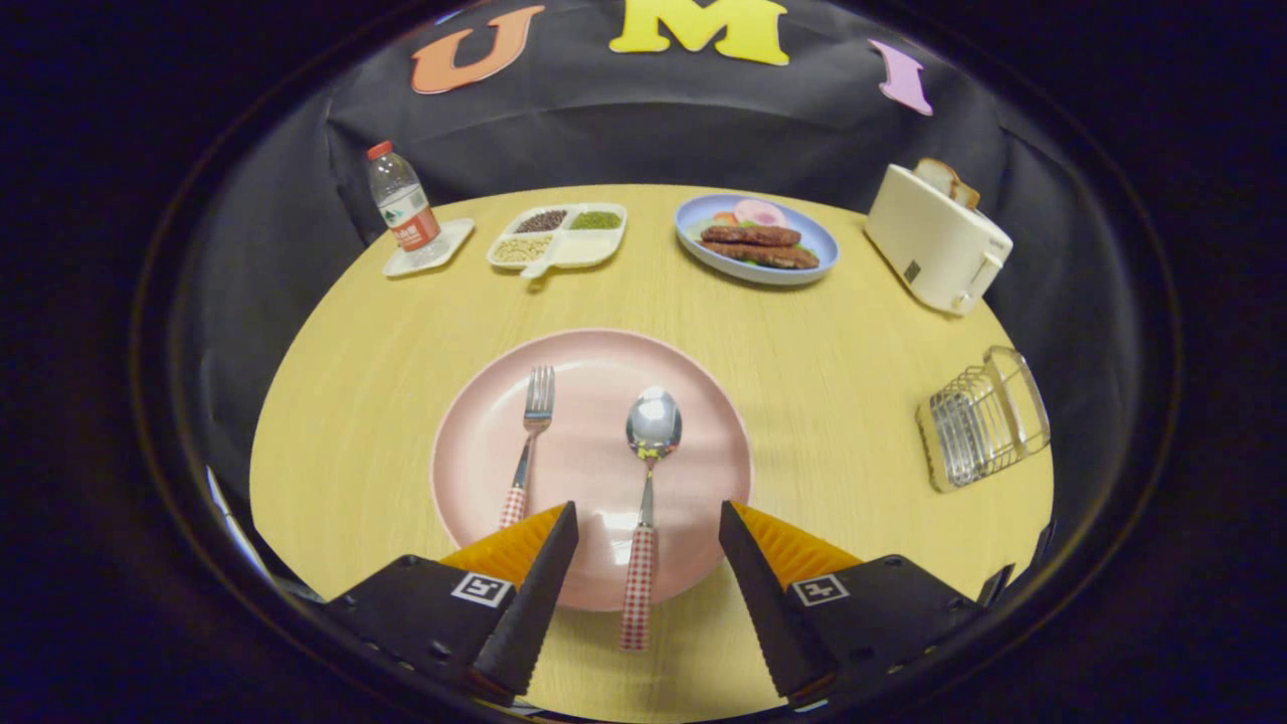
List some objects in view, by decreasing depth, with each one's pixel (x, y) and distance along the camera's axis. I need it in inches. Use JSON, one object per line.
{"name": "white divided tray", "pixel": [454, 232], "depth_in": 14.9}
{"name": "blue plate", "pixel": [690, 216], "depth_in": 14.8}
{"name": "white divided tray", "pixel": [567, 247], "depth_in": 13.2}
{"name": "brown sausage", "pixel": [760, 235], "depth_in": 12.2}
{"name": "brown sausage", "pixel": [777, 256], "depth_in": 11.8}
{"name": "fork with checkered handle", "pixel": [537, 417], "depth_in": 8.4}
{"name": "spoon with checkered handle", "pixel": [654, 424], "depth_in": 8.2}
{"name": "pink plate", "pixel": [585, 458], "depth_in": 7.9}

